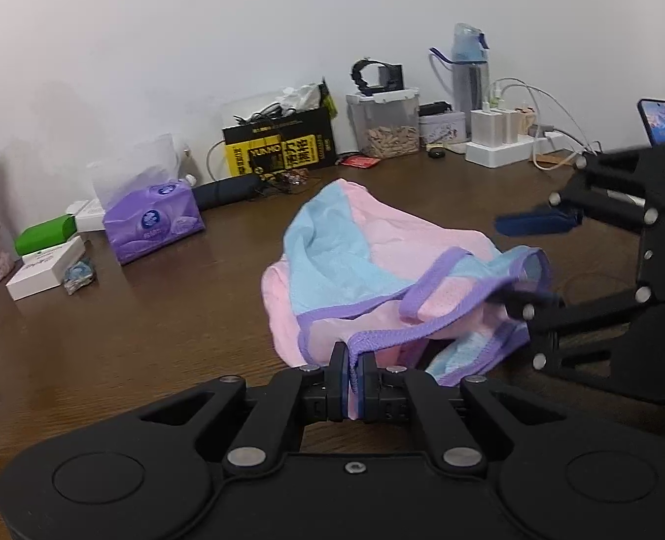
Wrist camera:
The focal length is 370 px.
(1) Between pixel (157, 191) and pixel (225, 81), which is further from where the shot was taken?
Solution: pixel (225, 81)
(2) i need the depth for pixel (112, 135)
I need it in mm.
Solution: 579 millimetres
(3) whats closer to the camera pixel (55, 181) or pixel (461, 430)
Solution: pixel (461, 430)
